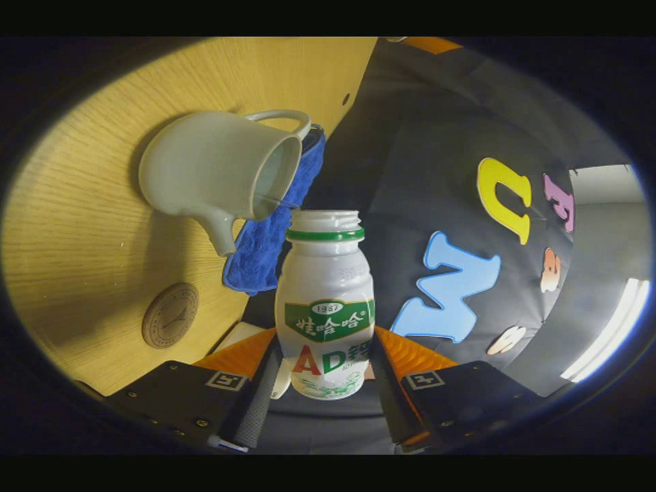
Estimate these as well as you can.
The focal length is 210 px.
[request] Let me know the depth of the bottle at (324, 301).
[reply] 9.5 cm
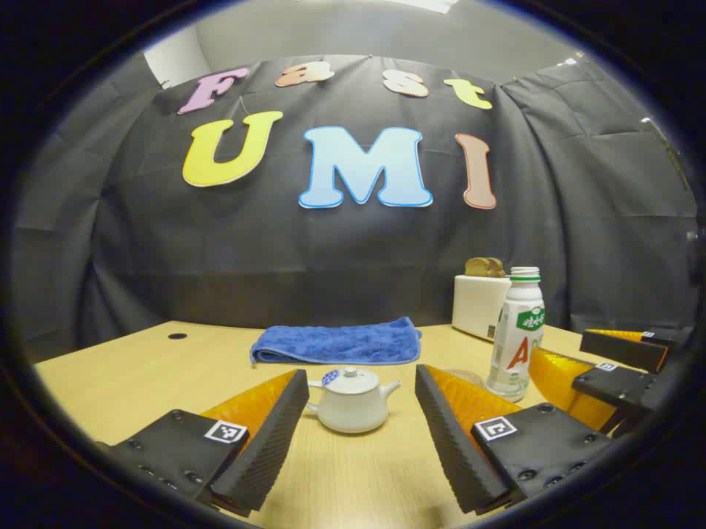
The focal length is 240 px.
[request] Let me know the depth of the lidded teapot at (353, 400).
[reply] 21.5 cm
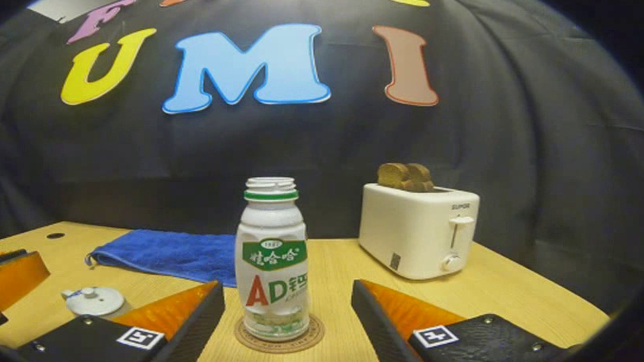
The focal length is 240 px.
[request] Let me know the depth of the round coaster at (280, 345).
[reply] 17.2 cm
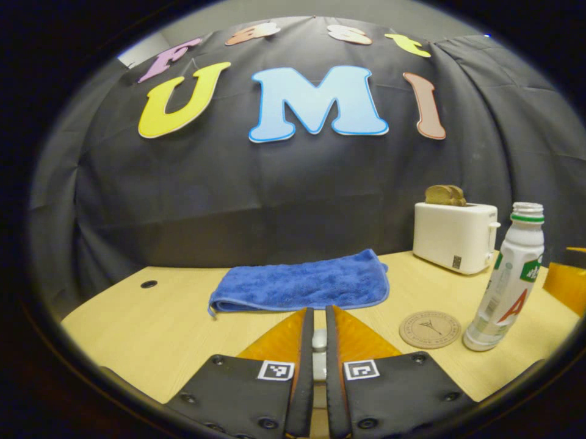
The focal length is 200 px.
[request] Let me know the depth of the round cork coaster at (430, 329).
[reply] 18.8 cm
